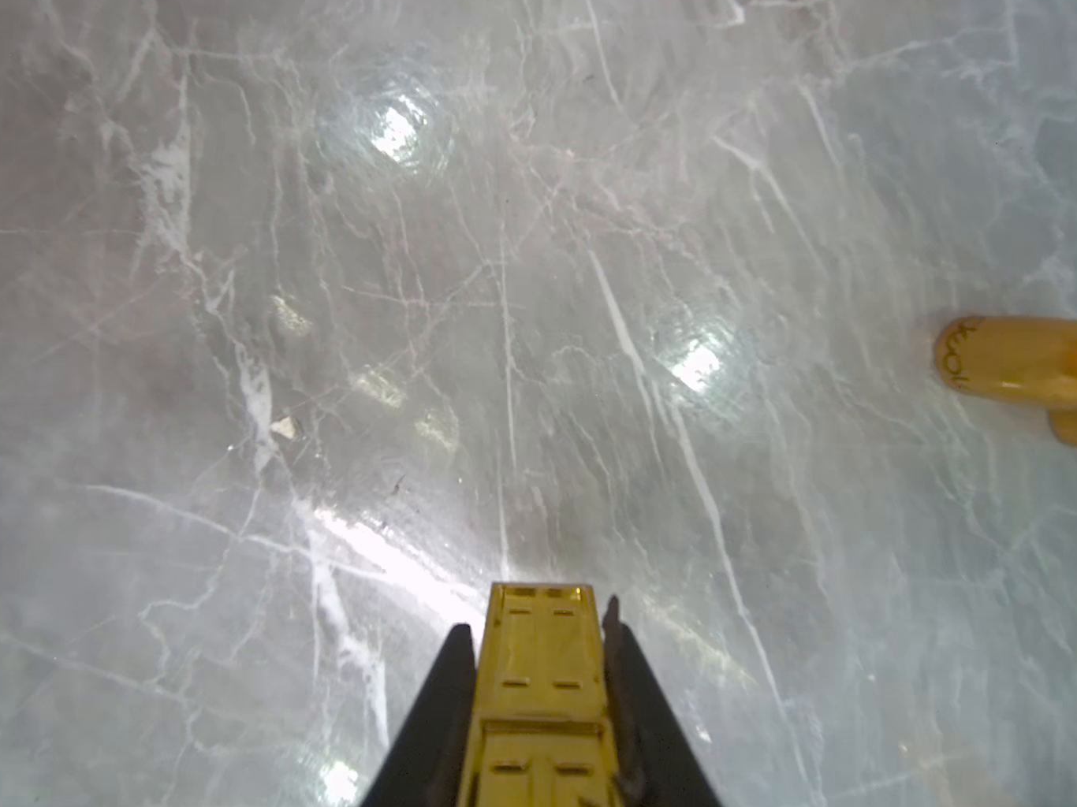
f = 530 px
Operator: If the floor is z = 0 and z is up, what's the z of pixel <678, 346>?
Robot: 0.0 centimetres.
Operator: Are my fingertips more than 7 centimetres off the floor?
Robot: Nope.
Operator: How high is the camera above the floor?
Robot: 14.0 centimetres.
